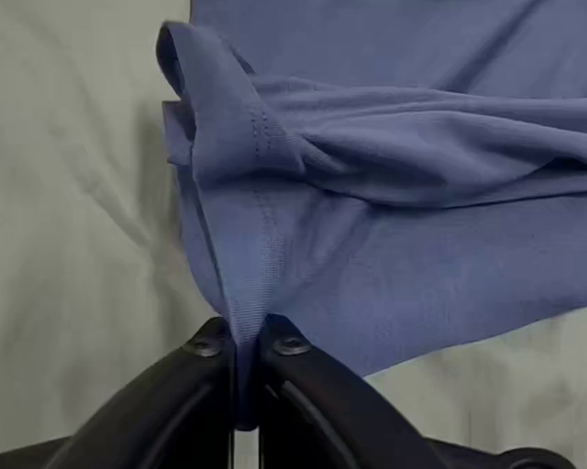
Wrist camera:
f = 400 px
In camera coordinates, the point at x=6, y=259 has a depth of 14.5 cm.
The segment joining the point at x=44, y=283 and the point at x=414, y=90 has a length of 19.5 cm.
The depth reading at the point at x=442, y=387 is 18.8 cm.
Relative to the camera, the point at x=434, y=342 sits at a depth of 18.1 cm.
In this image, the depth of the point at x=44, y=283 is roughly 15.1 cm.
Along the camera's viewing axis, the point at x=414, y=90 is 18.1 cm out.
